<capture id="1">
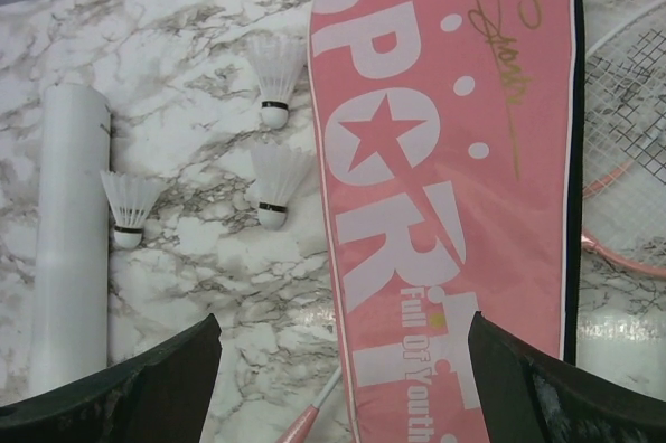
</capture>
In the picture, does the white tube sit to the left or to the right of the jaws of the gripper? left
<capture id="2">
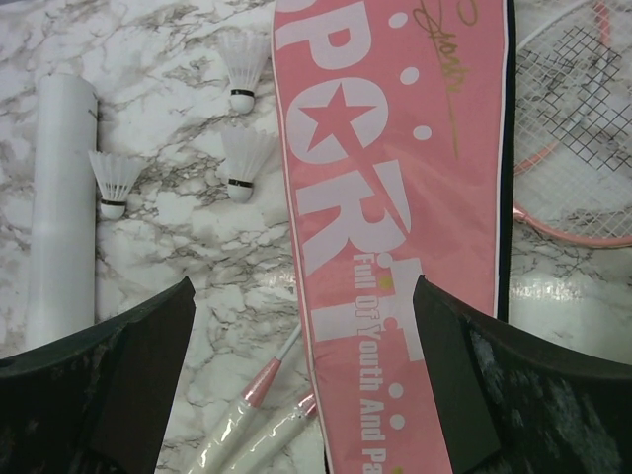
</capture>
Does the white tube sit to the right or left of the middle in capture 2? left
